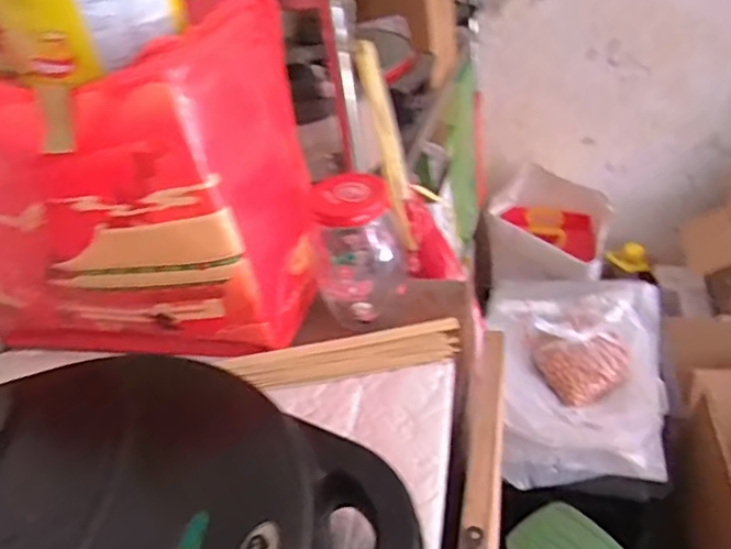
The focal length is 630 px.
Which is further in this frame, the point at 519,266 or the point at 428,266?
the point at 519,266

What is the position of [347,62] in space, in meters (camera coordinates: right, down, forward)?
(-0.018, -0.228, 0.678)

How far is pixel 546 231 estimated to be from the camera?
62.08 inches

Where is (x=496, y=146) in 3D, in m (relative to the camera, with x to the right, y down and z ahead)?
(0.382, -0.371, 1.813)

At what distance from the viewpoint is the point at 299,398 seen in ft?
2.09

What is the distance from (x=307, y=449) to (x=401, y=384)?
0.17 m

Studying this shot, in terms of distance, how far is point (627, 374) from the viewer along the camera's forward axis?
1088 millimetres

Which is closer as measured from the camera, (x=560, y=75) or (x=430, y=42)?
(x=430, y=42)

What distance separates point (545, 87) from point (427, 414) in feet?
4.33

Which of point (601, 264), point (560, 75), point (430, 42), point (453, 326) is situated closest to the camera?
point (453, 326)

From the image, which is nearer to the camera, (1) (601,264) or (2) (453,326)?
(2) (453,326)

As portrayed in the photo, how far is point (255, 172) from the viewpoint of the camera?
0.63 meters

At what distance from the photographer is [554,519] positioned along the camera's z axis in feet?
2.95

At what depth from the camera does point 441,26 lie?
1155mm

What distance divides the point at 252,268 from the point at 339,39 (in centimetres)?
25.9

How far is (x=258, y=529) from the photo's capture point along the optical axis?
40.3 cm

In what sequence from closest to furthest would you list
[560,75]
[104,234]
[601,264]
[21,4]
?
[21,4] → [104,234] → [601,264] → [560,75]

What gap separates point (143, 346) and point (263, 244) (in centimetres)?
18.9

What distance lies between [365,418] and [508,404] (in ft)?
1.54

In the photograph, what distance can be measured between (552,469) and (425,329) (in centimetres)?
45.7

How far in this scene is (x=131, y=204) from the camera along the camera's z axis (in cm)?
56.1

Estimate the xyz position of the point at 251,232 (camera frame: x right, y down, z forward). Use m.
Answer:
(-0.113, -0.042, 0.638)

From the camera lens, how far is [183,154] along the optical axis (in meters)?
0.54
